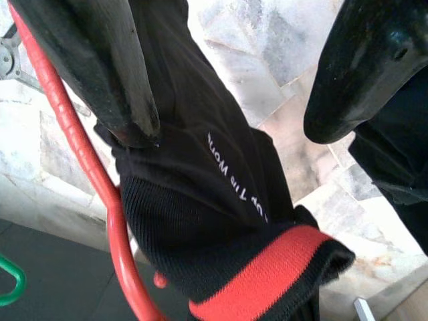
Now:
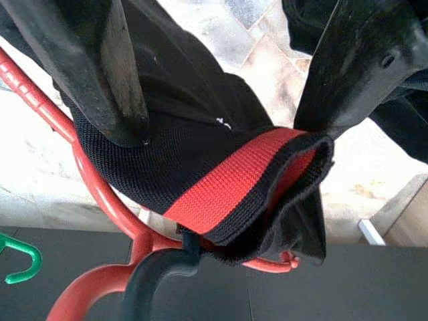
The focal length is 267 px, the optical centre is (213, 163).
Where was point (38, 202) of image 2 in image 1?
[38, 200]
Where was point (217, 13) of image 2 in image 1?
[254, 66]
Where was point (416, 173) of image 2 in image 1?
[424, 263]
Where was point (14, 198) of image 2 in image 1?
[17, 191]
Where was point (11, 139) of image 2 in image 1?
[33, 136]
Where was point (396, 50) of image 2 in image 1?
on the gripper
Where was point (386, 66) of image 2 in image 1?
on the gripper
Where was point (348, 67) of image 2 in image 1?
on the gripper
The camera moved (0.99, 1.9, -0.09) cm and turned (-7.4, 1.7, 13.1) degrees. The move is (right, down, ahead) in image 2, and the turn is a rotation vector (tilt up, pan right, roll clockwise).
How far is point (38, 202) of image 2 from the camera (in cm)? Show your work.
In image 1: (38, 200)
Lens distortion: small
Without the rotation = (38, 200) rotated by (7.4, -1.7, -13.1) degrees = (39, 205)
Shift in y = 205 - 202 = 3 px, too small to triangulate
Depth by eye ≈ 110.5 cm
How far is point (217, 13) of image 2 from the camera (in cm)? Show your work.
In image 1: (254, 66)
Lens distortion: small
Without the rotation = (254, 66) rotated by (7.4, -1.7, -13.1) degrees = (220, 19)
Shift in y = 19 - 13 = 6 px, too small to triangulate
Depth by eye ≈ 71.7 cm
